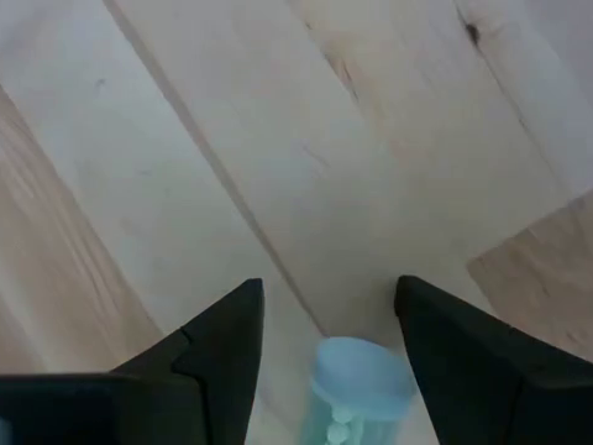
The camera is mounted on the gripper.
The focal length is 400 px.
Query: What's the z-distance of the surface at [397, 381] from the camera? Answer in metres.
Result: The surface at [397, 381] sits about 0.109 m away.
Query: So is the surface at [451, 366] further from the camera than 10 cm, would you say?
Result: No.
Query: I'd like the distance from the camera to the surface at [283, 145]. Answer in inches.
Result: The surface at [283, 145] sits about 4.5 in away.
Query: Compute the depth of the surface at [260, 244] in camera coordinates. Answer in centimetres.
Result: 11.7 cm, roughly.
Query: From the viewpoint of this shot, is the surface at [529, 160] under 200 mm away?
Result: Yes.
